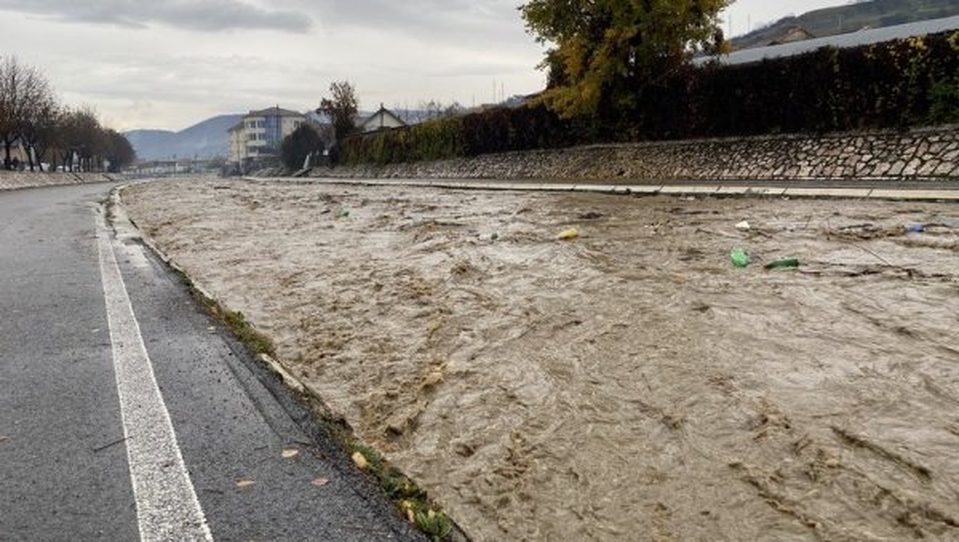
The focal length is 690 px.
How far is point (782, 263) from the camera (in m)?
8.141
